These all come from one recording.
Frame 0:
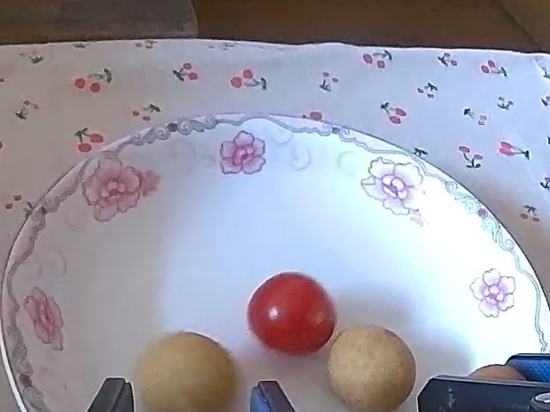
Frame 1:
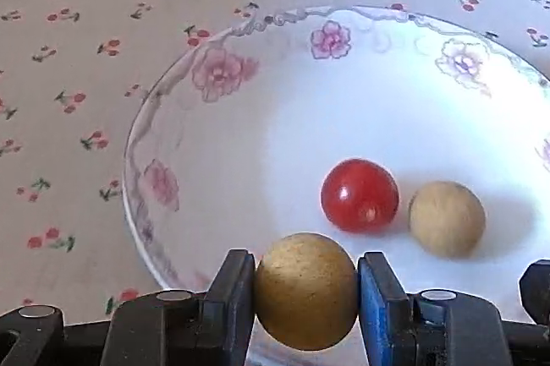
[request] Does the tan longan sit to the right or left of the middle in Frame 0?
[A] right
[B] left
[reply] B
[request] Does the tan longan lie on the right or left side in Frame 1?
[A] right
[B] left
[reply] A
